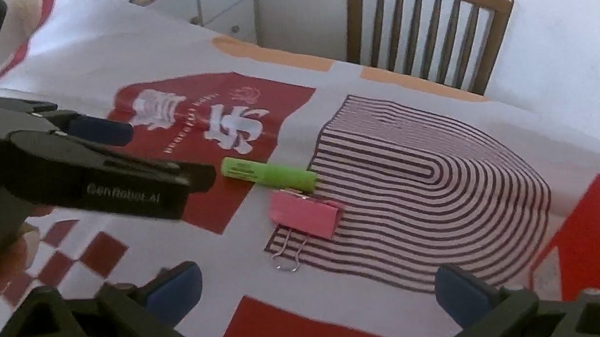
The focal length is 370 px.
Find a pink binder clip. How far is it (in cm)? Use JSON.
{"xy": [307, 214], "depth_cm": 26.4}
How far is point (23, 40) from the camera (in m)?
0.547
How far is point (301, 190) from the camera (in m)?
0.297
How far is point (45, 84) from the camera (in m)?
0.436
